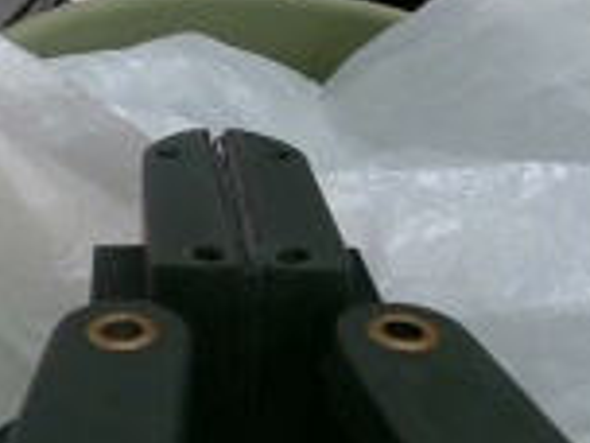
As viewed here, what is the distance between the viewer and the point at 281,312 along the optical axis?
8.8 centimetres

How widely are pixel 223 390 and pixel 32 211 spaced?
0.060 metres

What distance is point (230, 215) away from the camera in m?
0.099

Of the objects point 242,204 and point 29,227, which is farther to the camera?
point 29,227

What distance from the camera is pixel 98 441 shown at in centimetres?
6.2

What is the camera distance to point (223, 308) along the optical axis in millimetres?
87

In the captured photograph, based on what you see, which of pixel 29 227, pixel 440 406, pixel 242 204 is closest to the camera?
pixel 440 406

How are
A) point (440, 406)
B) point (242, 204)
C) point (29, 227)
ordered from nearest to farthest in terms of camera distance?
point (440, 406)
point (242, 204)
point (29, 227)

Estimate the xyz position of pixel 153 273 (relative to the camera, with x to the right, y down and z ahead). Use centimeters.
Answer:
(-1.5, 0.5, 8.6)

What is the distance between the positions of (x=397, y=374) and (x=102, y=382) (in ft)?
0.082

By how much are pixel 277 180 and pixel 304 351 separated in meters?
0.026

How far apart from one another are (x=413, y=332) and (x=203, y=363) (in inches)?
0.87

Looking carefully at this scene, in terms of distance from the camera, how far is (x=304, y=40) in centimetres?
26.5

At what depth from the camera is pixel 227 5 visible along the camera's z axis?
249mm

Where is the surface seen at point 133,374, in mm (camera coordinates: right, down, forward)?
(-14, 13, 70)

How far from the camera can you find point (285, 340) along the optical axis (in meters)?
0.089

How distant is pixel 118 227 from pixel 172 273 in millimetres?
54

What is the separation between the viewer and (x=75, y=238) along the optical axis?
134 mm

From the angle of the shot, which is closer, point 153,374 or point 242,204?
point 153,374

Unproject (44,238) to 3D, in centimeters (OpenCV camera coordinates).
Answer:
(-4.1, 0.3, 13.4)

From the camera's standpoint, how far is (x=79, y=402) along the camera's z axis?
6.6cm
